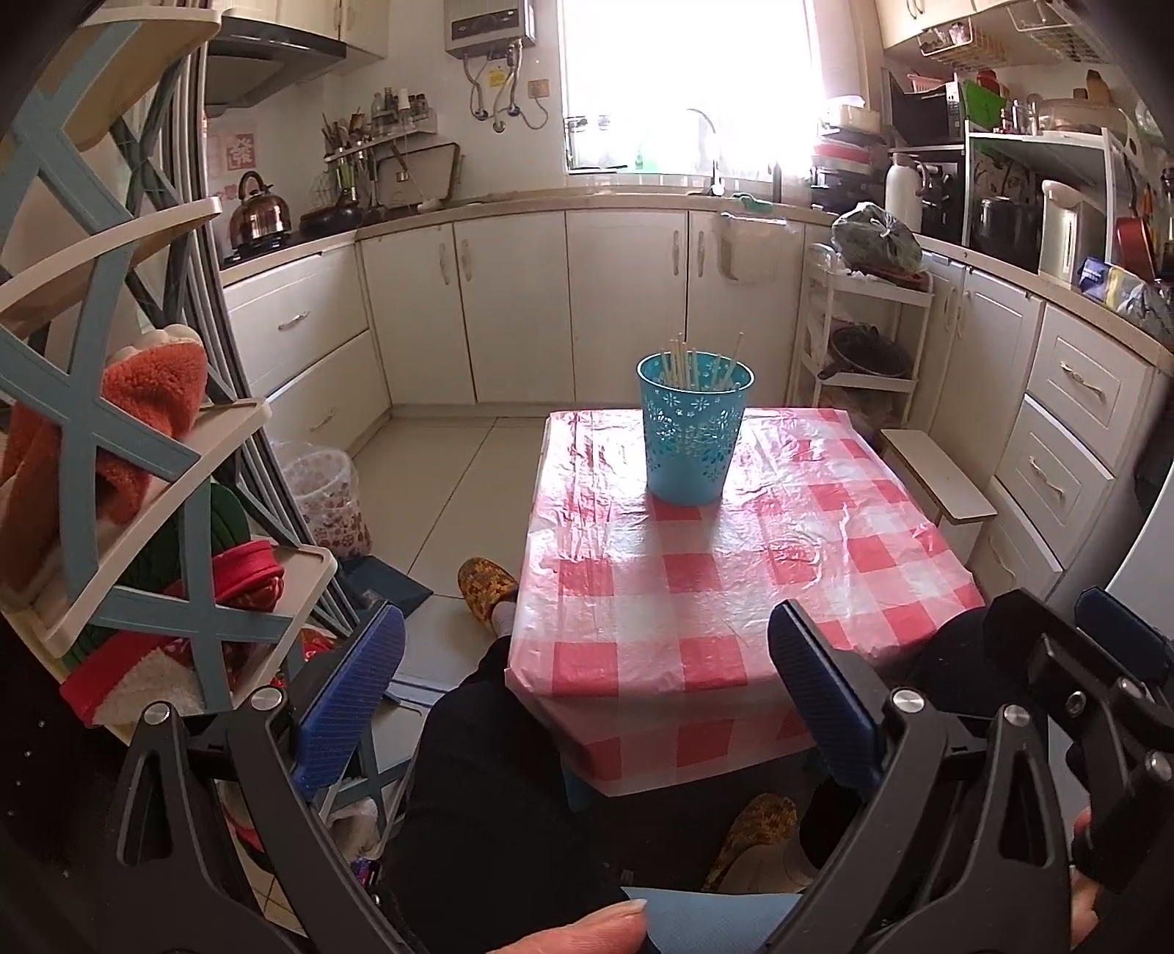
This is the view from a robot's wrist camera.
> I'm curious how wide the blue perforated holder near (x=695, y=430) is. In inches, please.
4.5 in
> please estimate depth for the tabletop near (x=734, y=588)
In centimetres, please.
43.1 cm
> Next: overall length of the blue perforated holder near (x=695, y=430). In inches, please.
7.8 in
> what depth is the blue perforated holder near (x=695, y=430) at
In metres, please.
0.478 m
